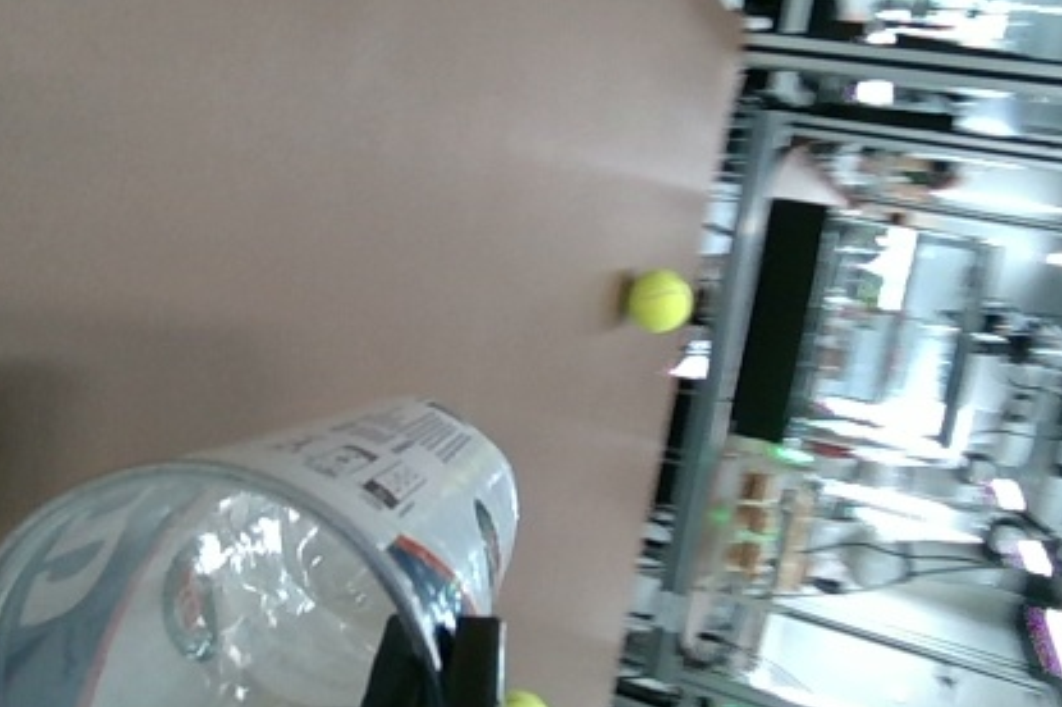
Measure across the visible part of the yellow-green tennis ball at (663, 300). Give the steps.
True size: about 6.7 cm
Endpoints: (628, 300), (692, 300)
Size in the image = 692 - 628 = 64 px
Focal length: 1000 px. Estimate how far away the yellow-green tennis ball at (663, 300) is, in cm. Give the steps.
Distance = focal length * true size / size in the image = 1000 * 6.7 / 64 = 104.7 cm
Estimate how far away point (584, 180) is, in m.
0.845
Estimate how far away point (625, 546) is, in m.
1.341
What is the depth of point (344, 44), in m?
0.468
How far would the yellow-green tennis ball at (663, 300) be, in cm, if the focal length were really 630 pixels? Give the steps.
Distance = focal length * true size / size in the image = 630 * 6.7 / 64 = 66.0 cm
